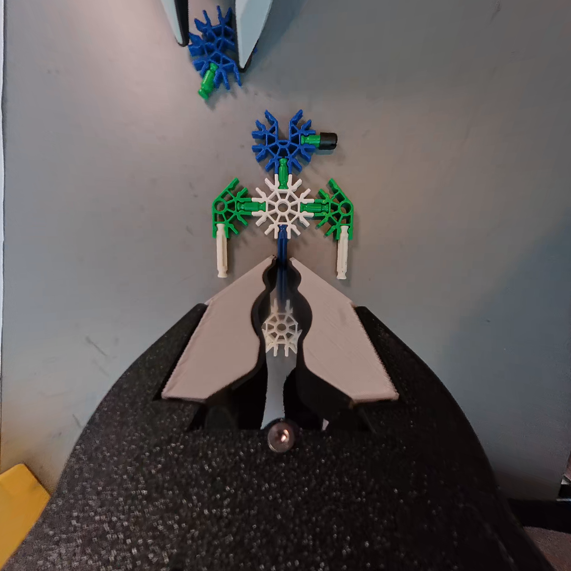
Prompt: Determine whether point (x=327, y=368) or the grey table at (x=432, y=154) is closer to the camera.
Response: Point (x=327, y=368).

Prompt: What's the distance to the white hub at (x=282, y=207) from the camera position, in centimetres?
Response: 15.1 cm.

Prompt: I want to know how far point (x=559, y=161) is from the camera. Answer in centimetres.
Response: 14.7 cm.

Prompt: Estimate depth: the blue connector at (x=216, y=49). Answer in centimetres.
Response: 13.4 cm.

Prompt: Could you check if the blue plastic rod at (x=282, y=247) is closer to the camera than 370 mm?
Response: Yes.

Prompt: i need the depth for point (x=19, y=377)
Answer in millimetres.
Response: 165 mm.

